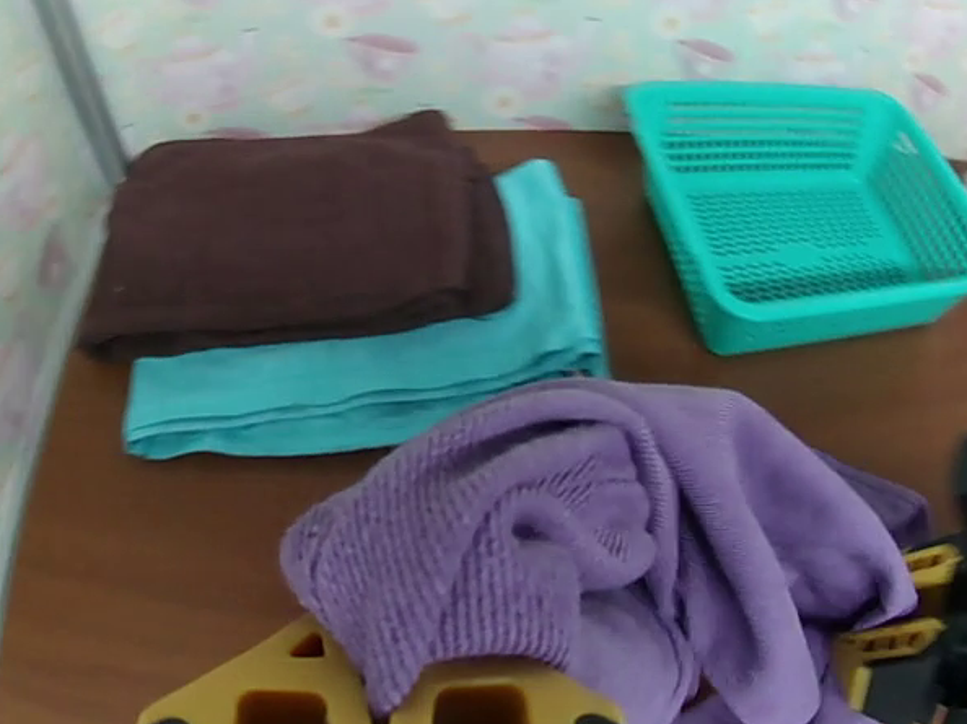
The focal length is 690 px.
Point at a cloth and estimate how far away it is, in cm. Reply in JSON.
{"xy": [363, 233], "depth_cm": 53.3}
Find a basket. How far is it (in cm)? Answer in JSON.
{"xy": [816, 220], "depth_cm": 58.3}
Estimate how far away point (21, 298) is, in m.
0.56
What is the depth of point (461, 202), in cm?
53.4
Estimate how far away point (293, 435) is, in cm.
47.5
